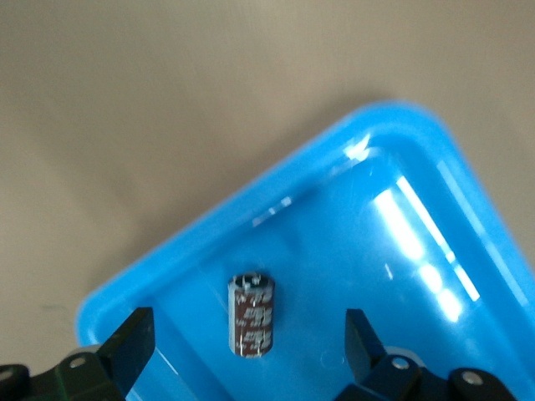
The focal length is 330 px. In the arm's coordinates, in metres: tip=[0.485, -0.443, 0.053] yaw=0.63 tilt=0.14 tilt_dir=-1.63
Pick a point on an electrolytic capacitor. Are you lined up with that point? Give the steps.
Electrolytic capacitor: at (252, 290)
Spot straight below the gripper: (258, 295)
Error right in the image ≈ -0.004 m
Error up in the image ≈ 0.003 m
Image right, in the arm's axes = (cos(yaw), sin(yaw)) = (cos(0.63), sin(0.63)) = (0.808, 0.589)
Image up, in the arm's axes = (-sin(yaw), cos(yaw)) = (-0.589, 0.808)
Move = error right * image right + error up * image up = -0.004 * (0.808, 0.589) + 0.003 * (-0.589, 0.808) = (-0.005, 0.000) m
Target = tip + move = (0.485, -0.443) + (-0.005, 0.000) = (0.480, -0.443) m
Distance to move = sqrt((-0.005)^2 + 0.000^2) = 0.005 m
Lined up (within 0.02 m)? 0.005 < 0.02, so yes
